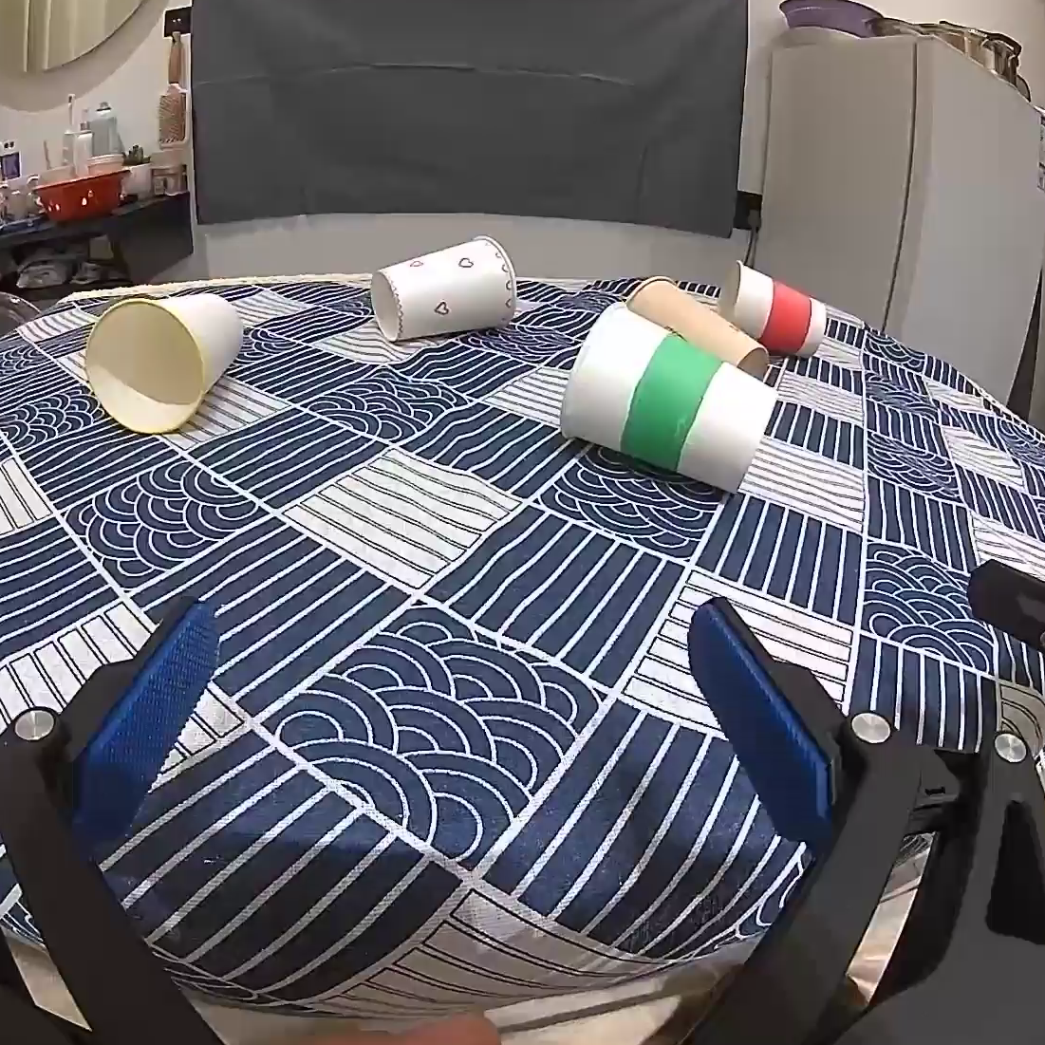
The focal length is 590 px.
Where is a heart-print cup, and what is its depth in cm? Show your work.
Pixel: (445, 289)
Edges: (373, 310), (515, 275)
Size in pixels = √((515 − 373)² + (310 − 275)²) = 146 px
True size ≈ 10.7 cm
Distance from the camera = focal length × true size ÷ size in pixels = 590 × 10.7 ÷ 146 = 43.2 cm
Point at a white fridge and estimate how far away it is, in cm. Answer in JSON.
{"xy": [918, 182], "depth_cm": 63.5}
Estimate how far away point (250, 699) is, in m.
0.15
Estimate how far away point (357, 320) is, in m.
0.46
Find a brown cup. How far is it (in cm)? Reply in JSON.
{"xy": [699, 325], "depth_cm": 32.4}
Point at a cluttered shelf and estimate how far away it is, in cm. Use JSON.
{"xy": [54, 201], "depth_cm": 74.3}
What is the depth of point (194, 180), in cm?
103.9
